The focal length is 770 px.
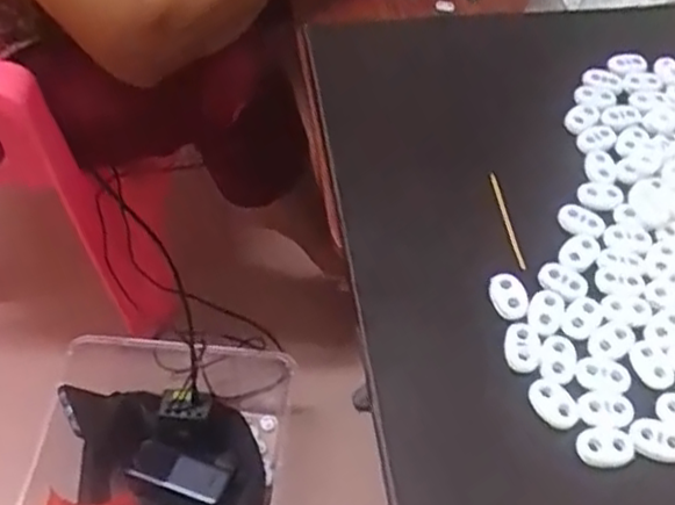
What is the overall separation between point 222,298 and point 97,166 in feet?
1.156

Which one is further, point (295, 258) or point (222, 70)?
point (295, 258)

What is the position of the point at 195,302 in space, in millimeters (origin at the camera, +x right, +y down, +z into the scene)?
(-225, 79, 1221)

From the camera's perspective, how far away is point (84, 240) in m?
1.109

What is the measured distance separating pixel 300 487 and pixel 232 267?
1.083 ft

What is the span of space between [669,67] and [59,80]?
631 millimetres

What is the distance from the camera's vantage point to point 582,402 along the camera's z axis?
317 millimetres

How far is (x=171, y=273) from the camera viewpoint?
115.6 centimetres

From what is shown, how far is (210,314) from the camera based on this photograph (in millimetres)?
1251

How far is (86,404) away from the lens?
106.8 centimetres

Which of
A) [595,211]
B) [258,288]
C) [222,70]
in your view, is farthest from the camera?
[258,288]

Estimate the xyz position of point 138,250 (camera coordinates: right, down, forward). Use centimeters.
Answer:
(-28.5, -0.3, 110.5)

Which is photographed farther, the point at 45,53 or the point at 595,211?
the point at 45,53

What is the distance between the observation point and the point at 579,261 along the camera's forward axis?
1.178ft

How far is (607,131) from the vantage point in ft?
1.348

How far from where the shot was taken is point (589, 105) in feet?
1.379

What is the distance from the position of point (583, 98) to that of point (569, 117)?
0.063 ft

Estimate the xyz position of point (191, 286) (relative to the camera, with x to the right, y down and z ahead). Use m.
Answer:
(-0.226, 0.052, 1.186)

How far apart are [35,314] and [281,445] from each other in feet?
1.652

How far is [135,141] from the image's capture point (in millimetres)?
876

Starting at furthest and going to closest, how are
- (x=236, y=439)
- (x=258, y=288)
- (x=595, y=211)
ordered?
1. (x=258, y=288)
2. (x=236, y=439)
3. (x=595, y=211)

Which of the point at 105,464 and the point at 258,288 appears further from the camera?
the point at 258,288

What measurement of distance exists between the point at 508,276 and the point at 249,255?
80.2cm
